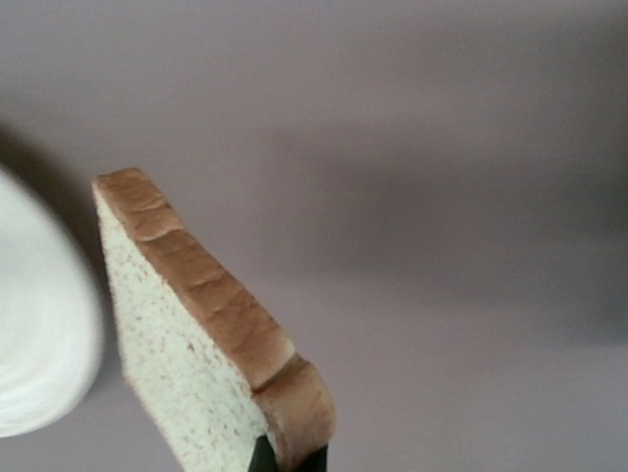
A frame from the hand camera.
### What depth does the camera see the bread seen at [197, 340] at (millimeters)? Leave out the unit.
158

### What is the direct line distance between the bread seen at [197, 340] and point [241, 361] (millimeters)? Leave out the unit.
22

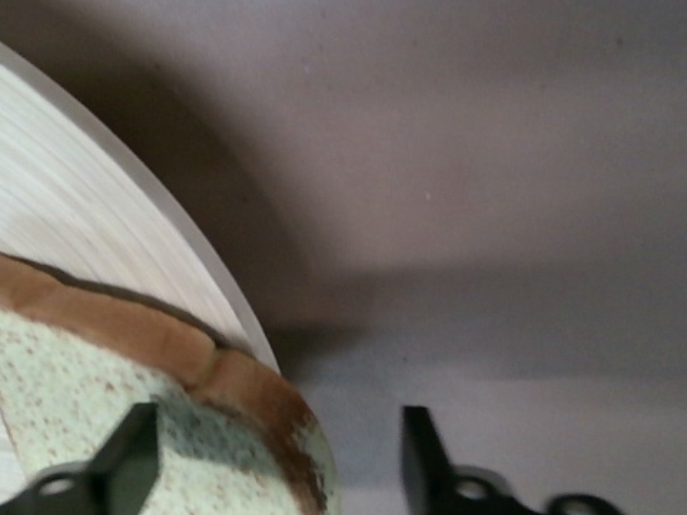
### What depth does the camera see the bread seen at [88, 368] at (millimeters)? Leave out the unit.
164

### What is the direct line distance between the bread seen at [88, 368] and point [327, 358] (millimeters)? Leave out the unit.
82

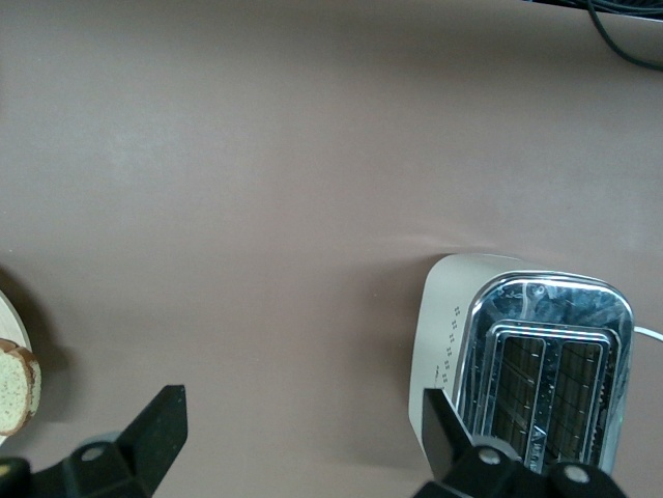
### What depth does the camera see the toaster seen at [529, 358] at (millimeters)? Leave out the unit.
367

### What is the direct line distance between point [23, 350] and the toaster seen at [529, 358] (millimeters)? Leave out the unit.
554

